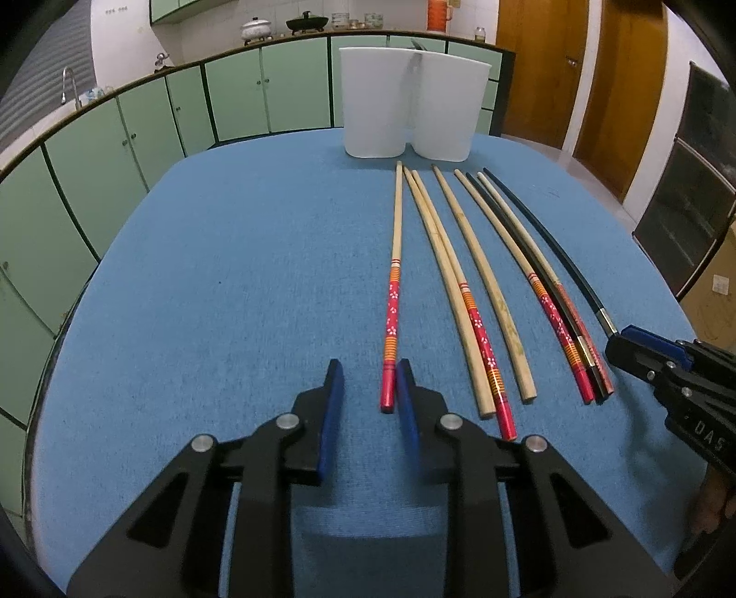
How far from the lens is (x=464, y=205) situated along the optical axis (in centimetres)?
21.6

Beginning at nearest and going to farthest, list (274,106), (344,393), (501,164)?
(344,393)
(501,164)
(274,106)

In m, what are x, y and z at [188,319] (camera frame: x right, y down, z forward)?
(-0.108, 0.011, 0.142)

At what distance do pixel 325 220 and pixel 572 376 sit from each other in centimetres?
19.0

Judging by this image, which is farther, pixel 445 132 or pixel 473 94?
pixel 445 132

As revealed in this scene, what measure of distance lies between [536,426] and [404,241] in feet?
0.449

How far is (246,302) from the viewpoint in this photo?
0.495ft

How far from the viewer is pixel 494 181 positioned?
0.824ft

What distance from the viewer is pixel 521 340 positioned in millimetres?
136

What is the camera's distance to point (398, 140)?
261 mm

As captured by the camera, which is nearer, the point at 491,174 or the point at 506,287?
the point at 506,287

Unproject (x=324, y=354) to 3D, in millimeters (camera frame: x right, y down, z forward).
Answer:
(-22, 25, 131)

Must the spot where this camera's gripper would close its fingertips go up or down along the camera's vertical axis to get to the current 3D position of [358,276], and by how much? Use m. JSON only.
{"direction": "up", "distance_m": 0.049}

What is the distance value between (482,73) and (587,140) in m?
2.804

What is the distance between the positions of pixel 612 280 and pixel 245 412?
0.268 meters

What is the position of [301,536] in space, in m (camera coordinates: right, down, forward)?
(-0.026, 0.090, 0.078)

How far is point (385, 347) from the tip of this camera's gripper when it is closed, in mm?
16

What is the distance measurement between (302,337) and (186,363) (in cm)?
6.7

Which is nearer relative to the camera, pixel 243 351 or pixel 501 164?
pixel 243 351

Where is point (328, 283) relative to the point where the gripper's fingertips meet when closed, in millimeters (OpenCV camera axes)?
(-24, -45, 29)

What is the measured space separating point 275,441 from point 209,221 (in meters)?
0.207

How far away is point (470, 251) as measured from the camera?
17.9 cm

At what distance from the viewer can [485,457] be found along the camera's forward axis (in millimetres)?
62

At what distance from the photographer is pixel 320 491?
0.091 m

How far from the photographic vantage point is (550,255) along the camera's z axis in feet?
0.595

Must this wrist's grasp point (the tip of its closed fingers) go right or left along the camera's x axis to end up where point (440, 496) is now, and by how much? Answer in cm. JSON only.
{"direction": "right", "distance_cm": 2.8}

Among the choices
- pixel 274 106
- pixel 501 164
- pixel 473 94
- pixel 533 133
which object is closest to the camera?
pixel 473 94
